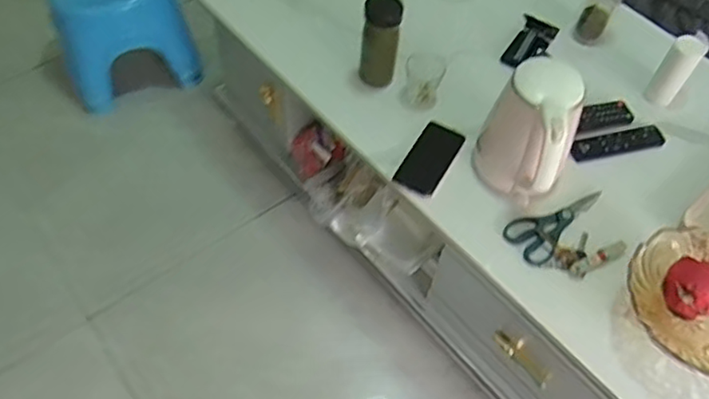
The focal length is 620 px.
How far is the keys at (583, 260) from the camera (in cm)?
99.3
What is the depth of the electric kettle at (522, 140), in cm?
98.0
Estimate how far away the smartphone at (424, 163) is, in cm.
107.8
